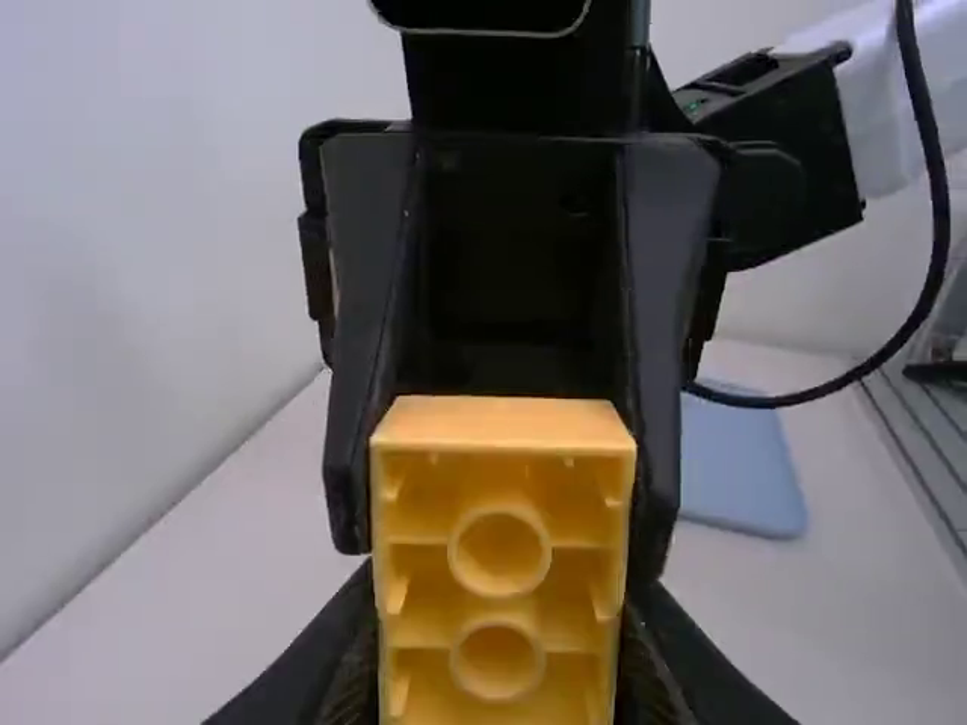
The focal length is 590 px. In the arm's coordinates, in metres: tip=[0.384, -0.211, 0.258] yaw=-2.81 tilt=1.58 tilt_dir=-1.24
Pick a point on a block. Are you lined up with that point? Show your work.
Block: pixel (499, 567)
Spot straight below the gripper: (499, 582)
Offset right in the image: about 0.000 m
Offset up in the image: about -0.014 m, ignoring height (the point only appears above the landing spot because of the viewpoint)
Image right, in the arm's axes = (cos(yaw), sin(yaw)) = (cos(-2.81), sin(-2.81)) = (-0.946, -0.326)
Image up, in the arm's axes = (-sin(yaw), cos(yaw)) = (0.326, -0.946)
Move = offset right * image right + offset up * image up = 0.000 * (-0.946, -0.326) + (-0.014) * (0.326, -0.946) = (-0.005, 0.013) m
Target = tip + move = (0.384, -0.211) + (-0.005, 0.013) = (0.379, -0.198) m
Length of the move = sqrt((-0.005)^2 + 0.013^2) = 0.014 m
Lined up (within 0.02 m)? 0.014 < 0.02, so yes
